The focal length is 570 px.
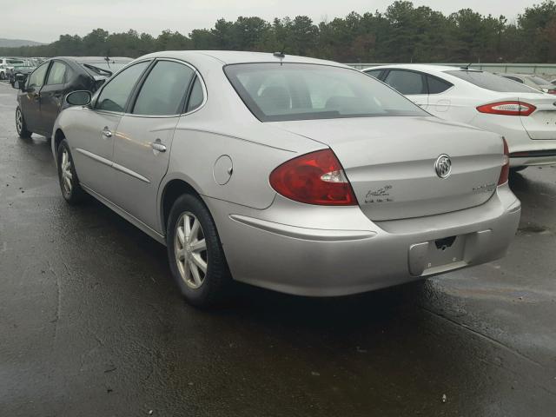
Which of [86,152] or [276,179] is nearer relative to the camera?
[276,179]

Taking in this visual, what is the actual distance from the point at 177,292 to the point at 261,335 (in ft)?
2.73

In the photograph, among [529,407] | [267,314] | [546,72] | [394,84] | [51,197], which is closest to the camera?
[529,407]

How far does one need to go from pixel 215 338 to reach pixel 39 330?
3.30 ft

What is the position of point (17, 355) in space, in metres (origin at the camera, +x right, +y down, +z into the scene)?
(-1.34, 0.76, 2.95)

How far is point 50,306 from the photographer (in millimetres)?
3545

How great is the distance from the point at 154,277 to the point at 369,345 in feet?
5.53

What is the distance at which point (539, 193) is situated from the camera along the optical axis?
6.94 m

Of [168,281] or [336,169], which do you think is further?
[168,281]

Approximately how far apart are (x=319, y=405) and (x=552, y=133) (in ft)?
17.9

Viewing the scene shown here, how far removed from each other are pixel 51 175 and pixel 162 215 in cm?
454

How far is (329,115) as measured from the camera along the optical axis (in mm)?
3418

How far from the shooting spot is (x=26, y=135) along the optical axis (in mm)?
11328

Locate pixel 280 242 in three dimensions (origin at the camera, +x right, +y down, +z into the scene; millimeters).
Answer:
(11, 169, 2814)

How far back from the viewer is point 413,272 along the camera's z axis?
294 cm

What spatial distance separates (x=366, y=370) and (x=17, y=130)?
10.8 m

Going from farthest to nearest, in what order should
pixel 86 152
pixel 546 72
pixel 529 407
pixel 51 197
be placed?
pixel 546 72 > pixel 51 197 > pixel 86 152 > pixel 529 407

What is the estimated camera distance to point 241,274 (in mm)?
3100

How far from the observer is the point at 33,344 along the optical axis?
10.1ft

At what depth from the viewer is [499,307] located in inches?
144

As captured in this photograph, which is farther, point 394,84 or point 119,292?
point 394,84

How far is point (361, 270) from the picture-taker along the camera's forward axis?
2807 millimetres

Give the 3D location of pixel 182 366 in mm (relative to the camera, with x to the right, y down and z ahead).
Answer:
(-479, 793, 2871)
